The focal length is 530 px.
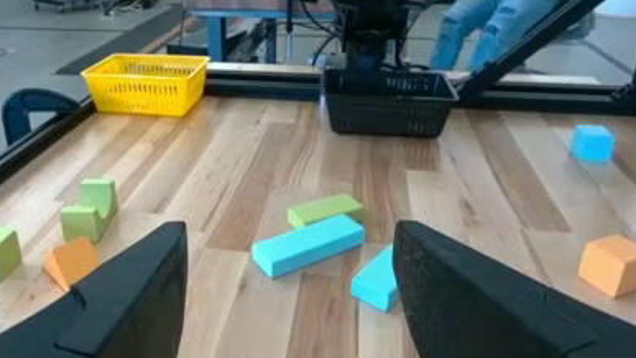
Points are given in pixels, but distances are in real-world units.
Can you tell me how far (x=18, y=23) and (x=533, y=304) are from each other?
203.64 inches

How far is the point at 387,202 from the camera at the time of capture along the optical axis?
0.51 metres

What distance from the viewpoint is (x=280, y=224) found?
1.530 ft

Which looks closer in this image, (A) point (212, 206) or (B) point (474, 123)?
(A) point (212, 206)

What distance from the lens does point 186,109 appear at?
0.69m

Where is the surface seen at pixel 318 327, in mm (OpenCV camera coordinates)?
(-1, 98, 358)

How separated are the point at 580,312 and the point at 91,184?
1.447 feet

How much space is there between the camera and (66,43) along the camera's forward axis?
395.2 centimetres

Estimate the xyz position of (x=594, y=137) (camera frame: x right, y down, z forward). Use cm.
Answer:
(29.1, -4.5, 60.3)

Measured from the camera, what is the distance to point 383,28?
69.6cm

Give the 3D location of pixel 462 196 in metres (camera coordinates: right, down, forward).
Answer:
(0.135, 0.016, 0.527)

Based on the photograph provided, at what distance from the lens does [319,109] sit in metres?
0.73

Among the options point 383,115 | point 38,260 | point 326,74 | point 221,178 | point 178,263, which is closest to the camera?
point 178,263

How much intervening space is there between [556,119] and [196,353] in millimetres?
582

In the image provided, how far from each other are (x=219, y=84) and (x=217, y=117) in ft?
0.32

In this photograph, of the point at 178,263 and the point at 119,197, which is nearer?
the point at 178,263

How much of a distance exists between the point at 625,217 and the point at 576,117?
0.861 feet

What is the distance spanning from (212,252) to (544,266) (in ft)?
0.84

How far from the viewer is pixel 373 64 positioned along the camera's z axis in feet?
2.38

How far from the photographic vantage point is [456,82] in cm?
75.1

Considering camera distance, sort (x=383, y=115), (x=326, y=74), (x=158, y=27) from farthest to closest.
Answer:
(x=158, y=27)
(x=326, y=74)
(x=383, y=115)

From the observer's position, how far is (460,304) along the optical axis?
0.08 metres

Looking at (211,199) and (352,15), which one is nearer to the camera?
(211,199)
